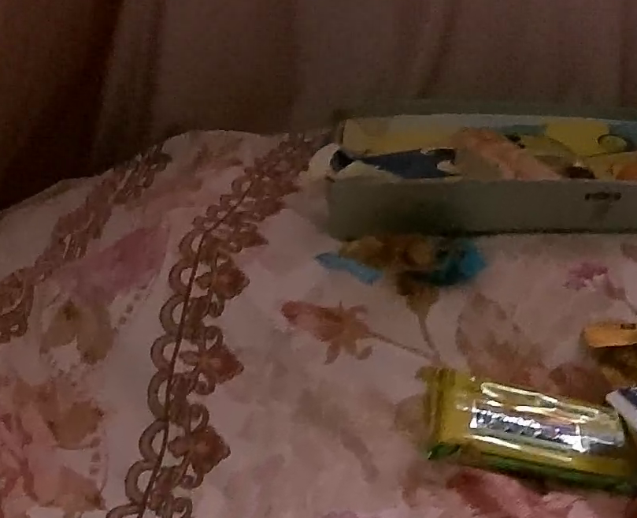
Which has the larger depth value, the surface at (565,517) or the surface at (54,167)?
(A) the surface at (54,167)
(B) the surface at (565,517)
A
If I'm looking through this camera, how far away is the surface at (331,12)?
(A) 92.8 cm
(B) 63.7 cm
B
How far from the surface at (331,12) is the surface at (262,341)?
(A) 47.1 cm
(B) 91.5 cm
A
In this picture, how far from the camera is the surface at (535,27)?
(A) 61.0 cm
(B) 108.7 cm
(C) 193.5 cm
A
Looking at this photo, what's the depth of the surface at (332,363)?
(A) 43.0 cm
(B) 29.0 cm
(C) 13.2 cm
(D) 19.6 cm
B
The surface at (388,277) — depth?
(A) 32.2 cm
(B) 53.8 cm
A
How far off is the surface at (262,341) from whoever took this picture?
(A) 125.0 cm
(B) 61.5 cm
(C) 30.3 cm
C
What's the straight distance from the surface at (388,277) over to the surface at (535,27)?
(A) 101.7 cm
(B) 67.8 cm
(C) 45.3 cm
C
